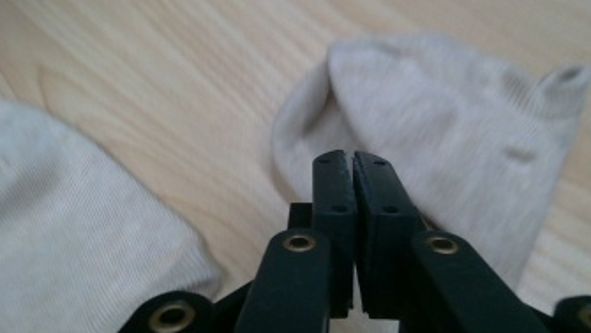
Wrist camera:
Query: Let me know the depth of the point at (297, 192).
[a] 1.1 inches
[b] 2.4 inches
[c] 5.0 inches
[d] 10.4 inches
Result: [c]
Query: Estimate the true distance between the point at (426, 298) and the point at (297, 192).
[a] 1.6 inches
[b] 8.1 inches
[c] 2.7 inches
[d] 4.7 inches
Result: [c]
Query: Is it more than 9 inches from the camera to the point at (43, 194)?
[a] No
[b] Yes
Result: [a]
